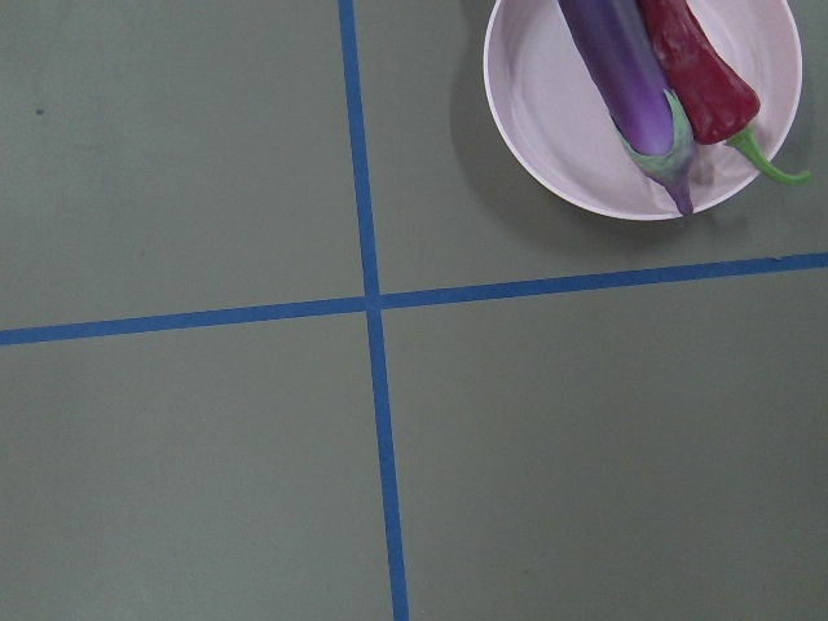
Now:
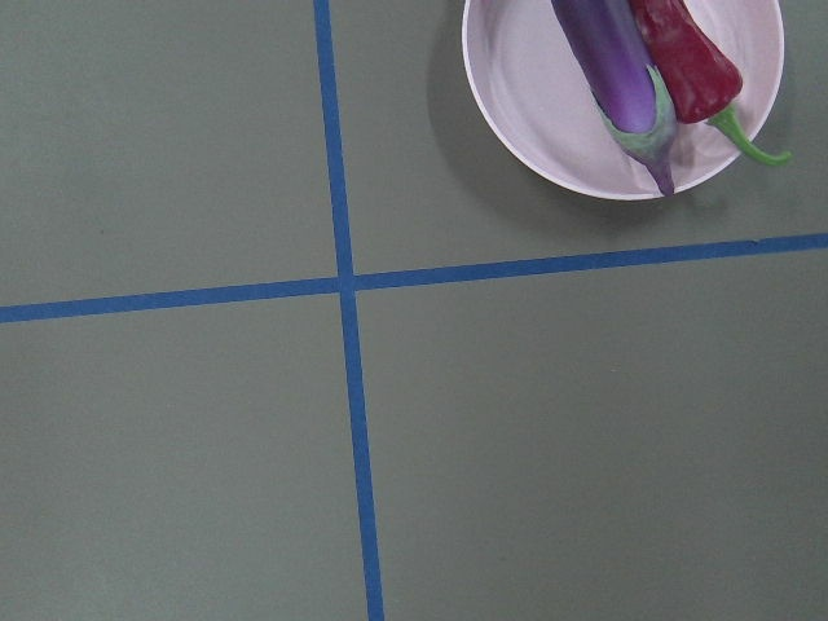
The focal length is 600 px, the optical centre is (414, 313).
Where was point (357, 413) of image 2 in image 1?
[383, 428]
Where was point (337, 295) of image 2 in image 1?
[363, 313]
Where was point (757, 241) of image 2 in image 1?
[778, 259]
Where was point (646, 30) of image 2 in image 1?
[663, 55]
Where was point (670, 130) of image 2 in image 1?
[688, 151]
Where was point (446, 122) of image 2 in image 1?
[469, 146]
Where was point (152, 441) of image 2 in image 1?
[188, 454]
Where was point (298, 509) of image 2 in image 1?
[326, 520]
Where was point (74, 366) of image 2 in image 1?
[115, 382]
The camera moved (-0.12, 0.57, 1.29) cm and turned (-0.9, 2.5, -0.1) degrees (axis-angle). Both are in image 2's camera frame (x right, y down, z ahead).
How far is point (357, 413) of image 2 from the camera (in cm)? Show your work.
Same point in image 1: (383, 428)
Lens distortion: small
With the camera's turn undone = (383, 428) rotated by (0.9, -2.5, 0.1) degrees = (357, 419)
Disparity in y = 419 - 413 = 6 px, too small to triangulate
Depth by eye: about 38.6 cm
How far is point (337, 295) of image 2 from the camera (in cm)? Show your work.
Same point in image 1: (363, 313)
Lens distortion: small
With the camera's turn undone = (363, 313) rotated by (0.9, -2.5, 0.1) degrees = (337, 303)
Disparity in y = 303 - 295 = 8 px, too small to triangulate
Depth by eye: about 38.7 cm
